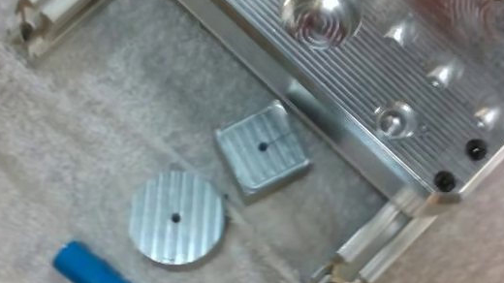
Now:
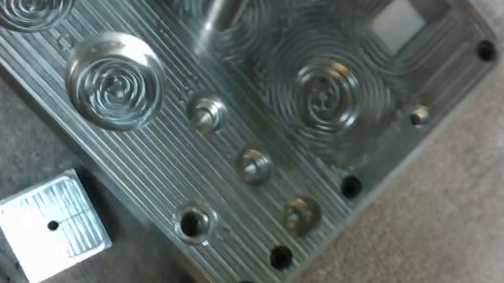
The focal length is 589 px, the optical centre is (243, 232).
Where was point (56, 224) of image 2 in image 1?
[265, 145]
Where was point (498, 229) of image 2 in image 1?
out of view
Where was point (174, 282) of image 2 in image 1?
[363, 211]
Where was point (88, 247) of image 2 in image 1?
[292, 164]
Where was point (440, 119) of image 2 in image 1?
out of view
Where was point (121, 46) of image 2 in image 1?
out of view
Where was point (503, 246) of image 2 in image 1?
out of view
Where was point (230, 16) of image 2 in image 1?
out of view
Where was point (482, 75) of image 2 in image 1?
out of view
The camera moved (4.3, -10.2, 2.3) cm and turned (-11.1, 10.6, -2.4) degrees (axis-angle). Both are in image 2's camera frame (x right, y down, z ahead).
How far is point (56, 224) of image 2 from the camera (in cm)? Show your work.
In image 1: (265, 145)
Lens distortion: small
With the camera's turn undone = (265, 145) rotated by (11.1, -10.6, 2.4) degrees = (160, 20)
Parallax in y = 20 - 224 = -204 px
Pixels from centre = 20 - 232 = -212 px
Depth = (focal length * move down - pixels from centre * move ahead) / parallax = (589 * (-10.2) - (-212) * 2.3) / (-204) = (-6007.8 - (-487.6)) / (-204) = -5520.2 / (-204) = 27.1 cm
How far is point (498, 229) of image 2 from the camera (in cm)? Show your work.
In image 1: out of view, so can't triangulate
Depth ~ 35.0 cm
